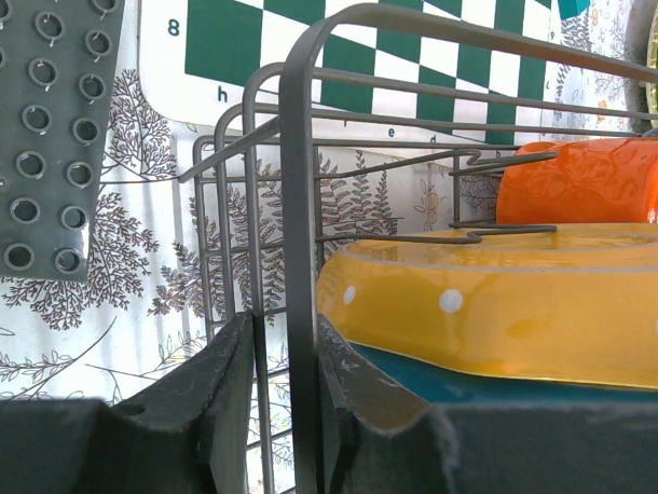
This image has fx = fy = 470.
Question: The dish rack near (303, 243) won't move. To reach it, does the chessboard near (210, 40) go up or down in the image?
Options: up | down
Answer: down

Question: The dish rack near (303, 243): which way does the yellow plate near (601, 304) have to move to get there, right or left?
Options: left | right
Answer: left

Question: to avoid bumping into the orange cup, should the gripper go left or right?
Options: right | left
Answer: left

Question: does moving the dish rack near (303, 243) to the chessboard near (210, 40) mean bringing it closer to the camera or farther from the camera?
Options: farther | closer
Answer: farther

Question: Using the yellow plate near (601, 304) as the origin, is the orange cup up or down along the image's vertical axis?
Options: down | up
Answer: up

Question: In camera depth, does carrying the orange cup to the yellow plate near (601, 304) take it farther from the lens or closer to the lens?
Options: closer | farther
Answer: closer

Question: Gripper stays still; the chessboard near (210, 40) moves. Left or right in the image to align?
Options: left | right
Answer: right

